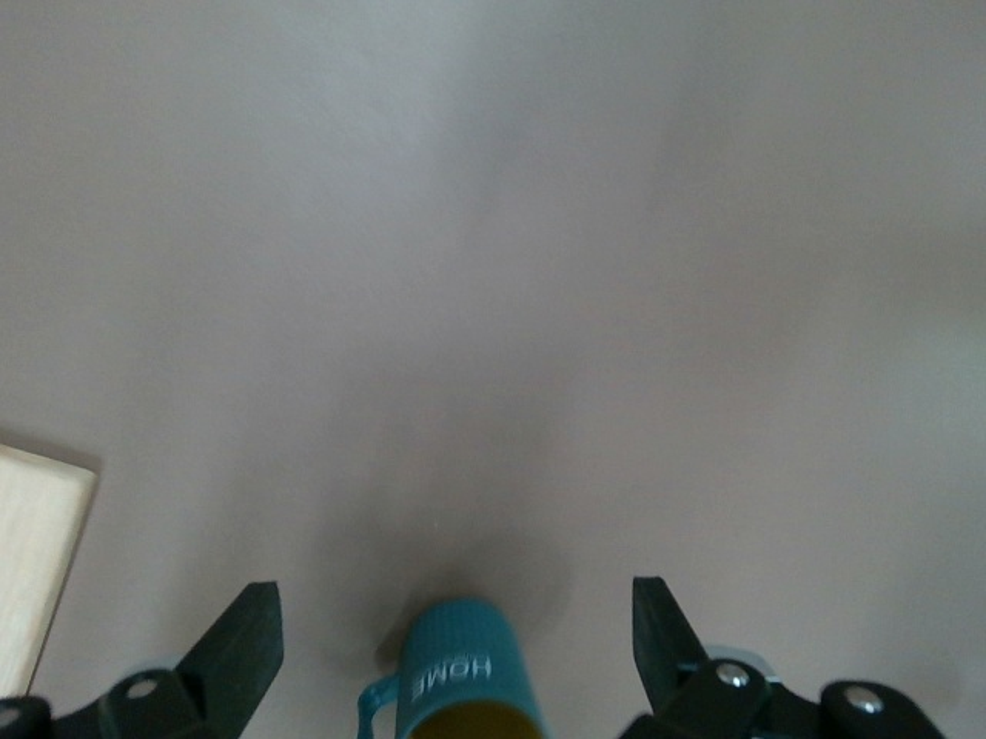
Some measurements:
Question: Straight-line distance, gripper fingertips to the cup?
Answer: 6.1 in

